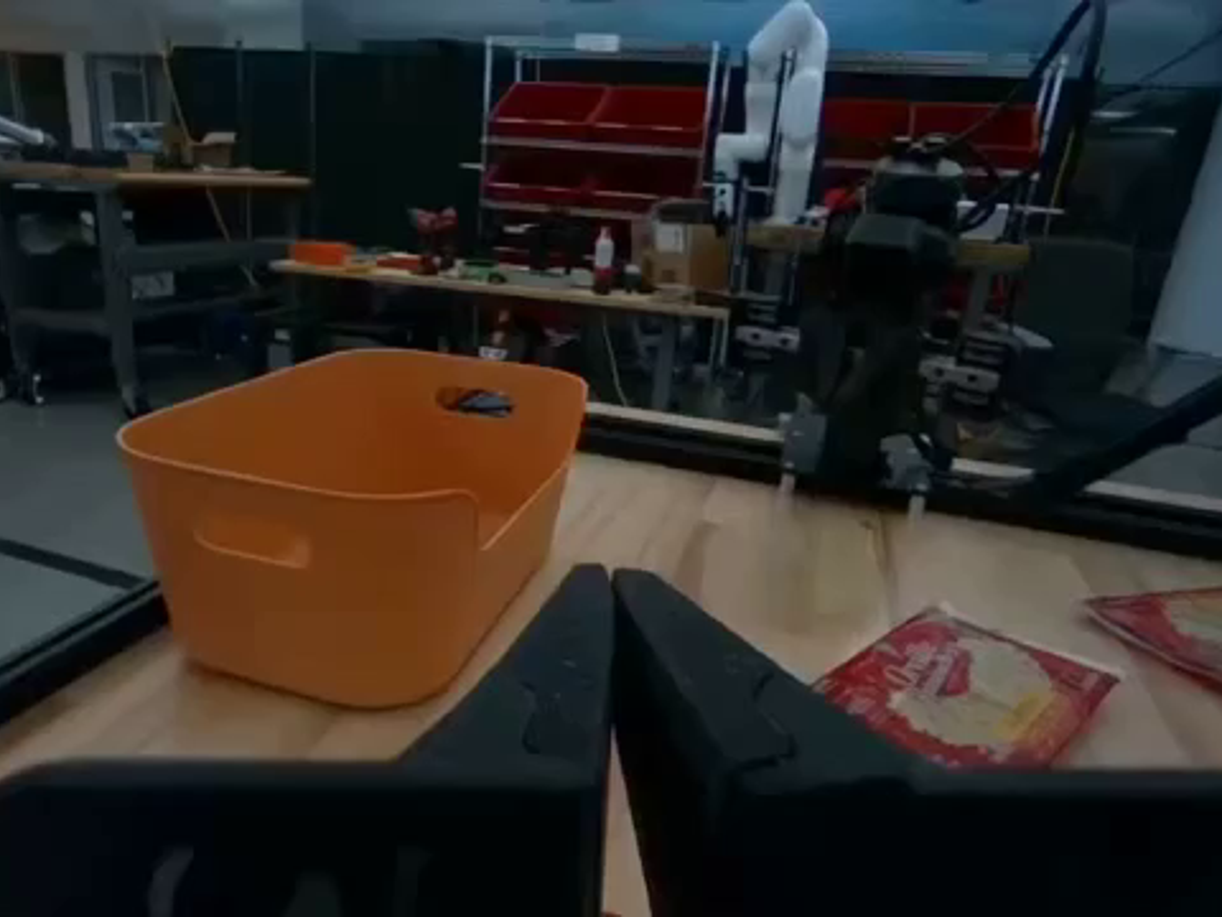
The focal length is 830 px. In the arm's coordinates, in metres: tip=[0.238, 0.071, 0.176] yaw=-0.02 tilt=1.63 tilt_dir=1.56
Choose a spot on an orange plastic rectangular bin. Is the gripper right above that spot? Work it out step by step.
Orange plastic rectangular bin: pixel (350, 505)
Where the gripper would land: below the picture
Gap right in the picture ≈ -0.086 m
Gap up in the picture ≈ 0.219 m
Picture right, in the arm's axes = (cos(yaw), sin(yaw)) = (cos(-0.02), sin(-0.02)) = (1.000, -0.020)
Picture up, in the arm's axes = (-sin(yaw), cos(yaw)) = (0.020, 1.000)
Move = gap right * picture right + gap up * picture up = -0.086 * (1.000, -0.020) + 0.219 * (0.020, 1.000) = (-0.082, 0.221) m
Goal = tip + move = (0.238, 0.071) + (-0.082, 0.221) = (0.156, 0.292) m
Distance to move = sqrt((-0.082)^2 + 0.221^2) = 0.236 m
Lined up (within 0.02 m)? 0.236 >= 0.02, so no
